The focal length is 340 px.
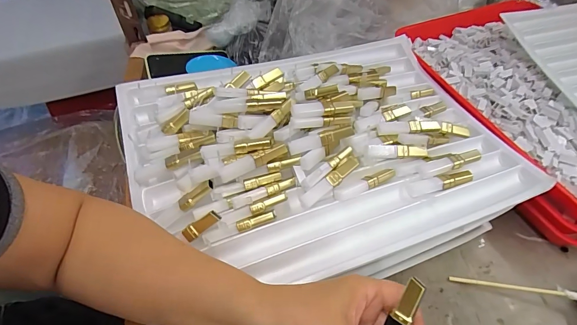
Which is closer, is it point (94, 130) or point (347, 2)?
point (347, 2)

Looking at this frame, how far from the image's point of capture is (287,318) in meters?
0.231

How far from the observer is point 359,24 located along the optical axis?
593 mm

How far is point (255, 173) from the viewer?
1.162 feet

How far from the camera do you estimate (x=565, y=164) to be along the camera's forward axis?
0.395 metres

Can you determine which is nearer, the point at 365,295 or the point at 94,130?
the point at 365,295

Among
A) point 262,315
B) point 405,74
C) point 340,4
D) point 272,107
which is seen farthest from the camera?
point 340,4

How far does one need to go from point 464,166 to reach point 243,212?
0.248 meters

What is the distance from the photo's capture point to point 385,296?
0.258 m

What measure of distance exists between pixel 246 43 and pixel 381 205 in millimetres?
401

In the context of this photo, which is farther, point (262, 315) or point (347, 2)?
point (347, 2)

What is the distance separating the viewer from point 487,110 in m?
0.454

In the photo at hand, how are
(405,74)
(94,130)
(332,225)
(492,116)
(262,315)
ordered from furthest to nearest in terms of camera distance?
1. (94,130)
2. (405,74)
3. (492,116)
4. (332,225)
5. (262,315)

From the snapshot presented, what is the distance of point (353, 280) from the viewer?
0.257 meters

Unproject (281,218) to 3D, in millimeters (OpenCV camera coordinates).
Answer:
(-8, 57, 342)

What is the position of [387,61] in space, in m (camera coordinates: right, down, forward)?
(0.151, -0.155, 0.514)

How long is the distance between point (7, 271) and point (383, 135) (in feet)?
1.216

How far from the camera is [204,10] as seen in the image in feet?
2.384

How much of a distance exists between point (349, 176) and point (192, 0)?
556 millimetres

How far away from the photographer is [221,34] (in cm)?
61.0

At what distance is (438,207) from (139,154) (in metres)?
0.333

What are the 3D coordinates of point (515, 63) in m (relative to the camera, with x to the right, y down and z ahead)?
(0.344, -0.150, 0.508)

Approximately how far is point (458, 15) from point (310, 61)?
303 mm
